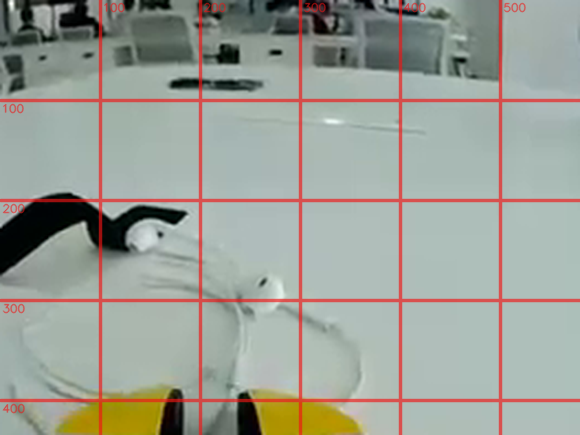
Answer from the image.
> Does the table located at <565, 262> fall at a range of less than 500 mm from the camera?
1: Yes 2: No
1
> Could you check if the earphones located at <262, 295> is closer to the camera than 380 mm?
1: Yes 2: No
1
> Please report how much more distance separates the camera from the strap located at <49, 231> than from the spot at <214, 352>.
29 mm.
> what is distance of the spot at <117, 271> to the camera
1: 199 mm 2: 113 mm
1
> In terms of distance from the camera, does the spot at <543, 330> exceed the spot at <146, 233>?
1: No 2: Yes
1
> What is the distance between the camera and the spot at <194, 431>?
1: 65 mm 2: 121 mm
2
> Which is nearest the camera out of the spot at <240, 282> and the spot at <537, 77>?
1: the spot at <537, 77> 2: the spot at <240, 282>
2
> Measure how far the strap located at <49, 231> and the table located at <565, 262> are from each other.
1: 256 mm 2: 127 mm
1
